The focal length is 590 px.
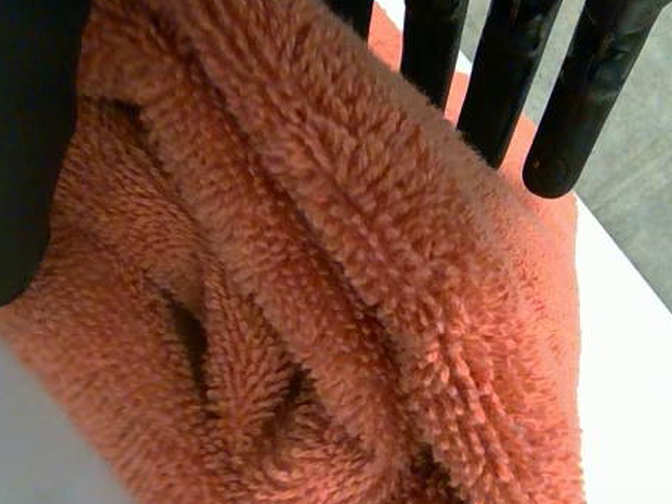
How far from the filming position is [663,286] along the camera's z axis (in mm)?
559

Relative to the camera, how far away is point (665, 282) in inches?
21.98

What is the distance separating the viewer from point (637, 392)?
1.007 ft

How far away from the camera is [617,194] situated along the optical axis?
593 millimetres

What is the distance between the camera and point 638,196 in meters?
0.580

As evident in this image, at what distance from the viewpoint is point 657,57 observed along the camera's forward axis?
57.8cm

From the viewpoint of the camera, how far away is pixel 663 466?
0.266 m

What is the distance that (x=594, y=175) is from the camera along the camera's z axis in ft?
2.004

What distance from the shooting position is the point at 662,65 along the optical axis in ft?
1.885
